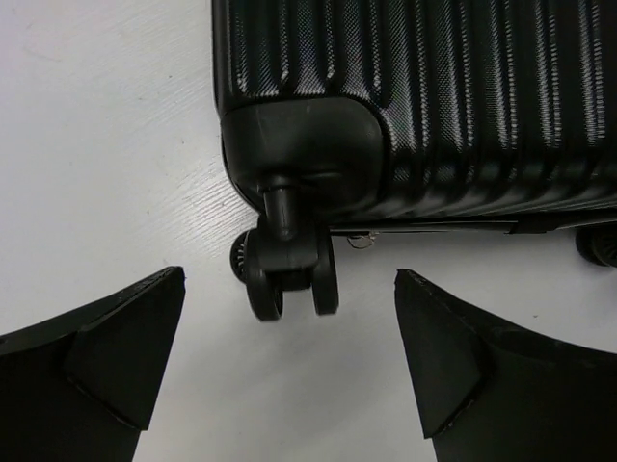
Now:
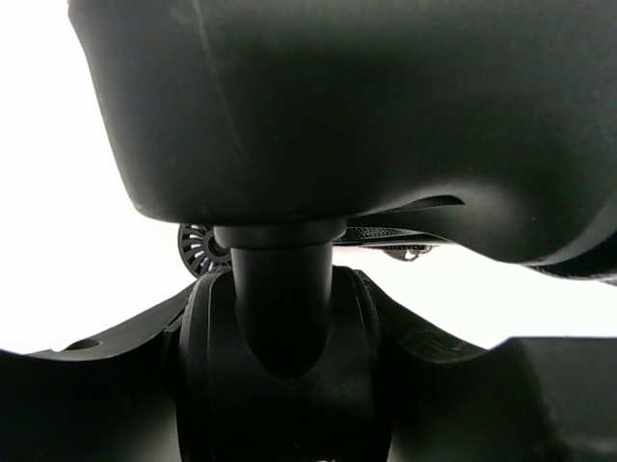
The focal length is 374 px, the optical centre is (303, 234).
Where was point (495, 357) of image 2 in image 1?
on the gripper
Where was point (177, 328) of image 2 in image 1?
on the gripper
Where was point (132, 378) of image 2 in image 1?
on the gripper
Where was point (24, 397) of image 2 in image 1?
on the gripper
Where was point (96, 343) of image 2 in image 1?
on the gripper
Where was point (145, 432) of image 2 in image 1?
on the gripper
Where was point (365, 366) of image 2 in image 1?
on the gripper
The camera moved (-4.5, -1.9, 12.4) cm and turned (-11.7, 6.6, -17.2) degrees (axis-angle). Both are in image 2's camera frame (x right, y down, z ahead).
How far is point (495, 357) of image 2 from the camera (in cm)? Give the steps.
Match in image 1: it moves with the camera, so can't triangulate
Depth by eye ≈ 3.6 cm
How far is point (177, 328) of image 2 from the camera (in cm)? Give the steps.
Match in image 1: it moves with the camera, so can't triangulate
Depth by eye ≈ 8.6 cm
